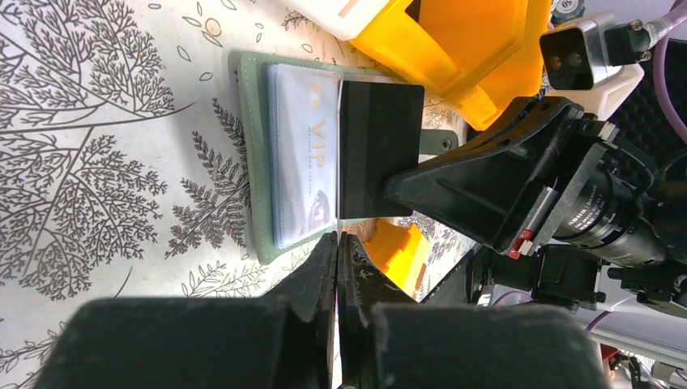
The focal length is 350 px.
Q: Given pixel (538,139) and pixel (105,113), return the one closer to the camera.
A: pixel (105,113)
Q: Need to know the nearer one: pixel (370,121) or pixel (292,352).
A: pixel (292,352)
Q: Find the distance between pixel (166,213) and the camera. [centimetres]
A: approximately 14.3 centimetres
